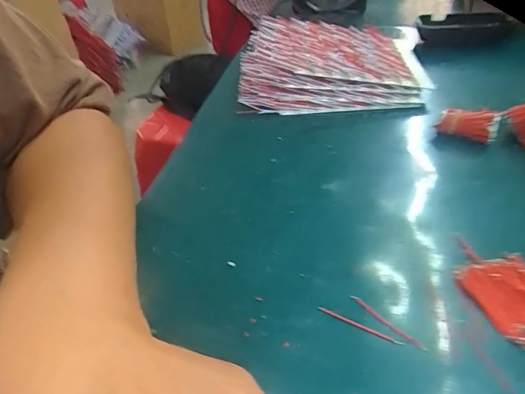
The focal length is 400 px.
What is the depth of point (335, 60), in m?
0.42
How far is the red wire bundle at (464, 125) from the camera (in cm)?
34.5
